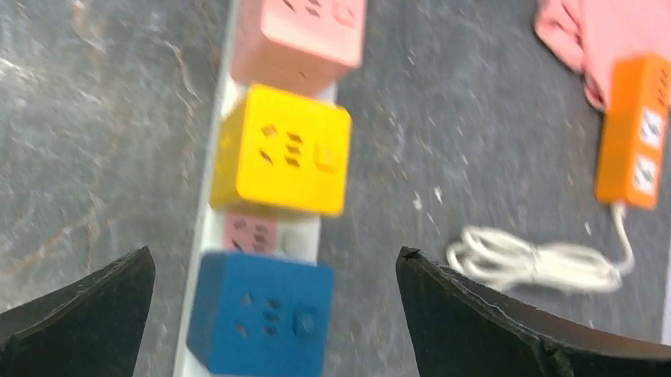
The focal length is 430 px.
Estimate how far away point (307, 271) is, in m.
0.218
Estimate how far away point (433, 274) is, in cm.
11.6
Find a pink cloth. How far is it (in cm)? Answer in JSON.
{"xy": [627, 16], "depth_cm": 47.4}
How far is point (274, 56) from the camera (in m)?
0.234
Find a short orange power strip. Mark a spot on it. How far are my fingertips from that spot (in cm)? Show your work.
Where the fingertips would meet: at (273, 255), depth ≈ 15.0 cm
Short orange power strip: at (637, 130), depth ≈ 43.3 cm
Forward = object depth - fingertip depth = 43.3 - 15.0 = 28.3 cm
Right of the fingertips ≈ 36.6 cm
Down from the fingertips ≈ -9.4 cm
Total distance = sqrt(forward^2 + right^2 + down^2) = sqrt(28.3^2 + 36.6^2 + (-9.4)^2) = 47.2 cm
